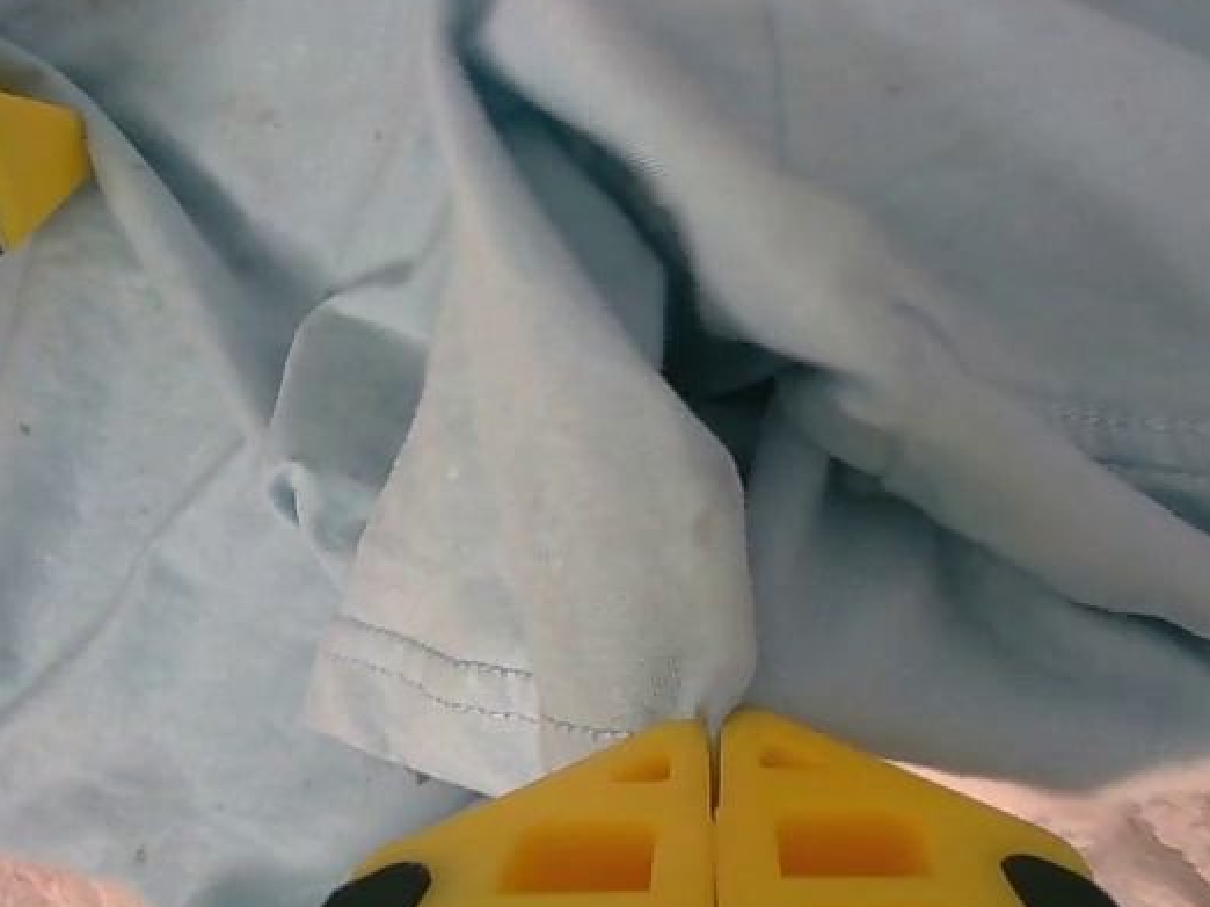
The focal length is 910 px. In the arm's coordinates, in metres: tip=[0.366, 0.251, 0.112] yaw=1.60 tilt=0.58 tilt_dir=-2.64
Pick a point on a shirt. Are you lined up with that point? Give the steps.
Shirt: pixel (538, 532)
Where the gripper would land: (784, 686)
Gap right in the picture ≈ -0.025 m
Gap up in the picture ≈ 0.024 m
Picture right, in the arm's axes = (cos(yaw), sin(yaw)) = (cos(1.60), sin(1.60)) = (-0.029, 1.000)
Picture up, in the arm's axes = (-sin(yaw), cos(yaw)) = (-1.000, -0.029)
Move = gap right × picture right + gap up × picture up = -0.025 × (-0.029, 1.000) + 0.024 × (-1.000, -0.029) = (-0.023, -0.026) m
New position = tip + move = (0.366, 0.251) + (-0.023, -0.026) = (0.343, 0.225) m
Length of the move = √((-0.023)² + (-0.026)²) = 0.035 m
Lined up (within 0.02 m)? 0.035 ≥ 0.02, so no
